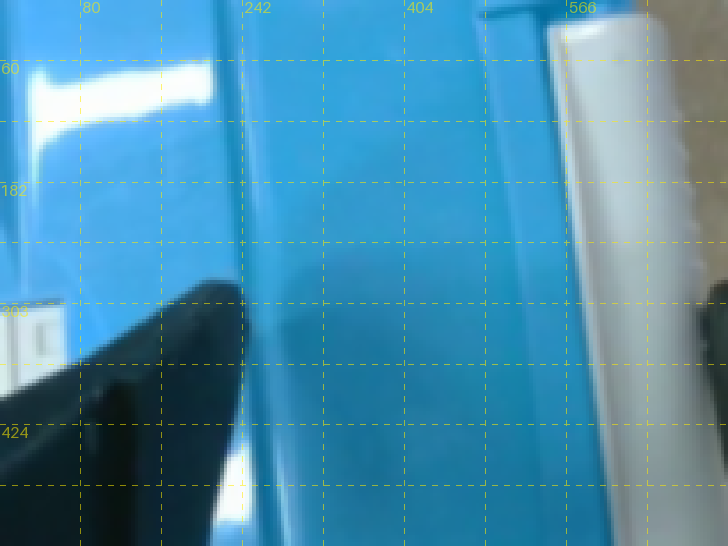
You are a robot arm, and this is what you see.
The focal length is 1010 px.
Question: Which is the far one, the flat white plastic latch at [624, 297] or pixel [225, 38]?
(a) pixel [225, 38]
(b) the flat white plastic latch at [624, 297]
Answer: a

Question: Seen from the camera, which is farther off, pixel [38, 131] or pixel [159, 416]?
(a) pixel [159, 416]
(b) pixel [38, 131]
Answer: b

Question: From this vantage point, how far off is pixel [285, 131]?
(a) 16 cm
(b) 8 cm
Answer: a

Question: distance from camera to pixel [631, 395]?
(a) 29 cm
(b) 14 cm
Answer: b

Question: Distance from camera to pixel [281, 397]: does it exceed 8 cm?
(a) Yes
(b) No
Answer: a

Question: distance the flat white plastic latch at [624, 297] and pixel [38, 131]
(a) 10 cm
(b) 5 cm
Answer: a

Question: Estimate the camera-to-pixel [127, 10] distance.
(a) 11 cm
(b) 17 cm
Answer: b

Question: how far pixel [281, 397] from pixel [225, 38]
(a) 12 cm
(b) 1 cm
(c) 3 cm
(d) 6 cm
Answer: d

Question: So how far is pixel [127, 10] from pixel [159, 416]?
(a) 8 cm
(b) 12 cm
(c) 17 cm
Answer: a

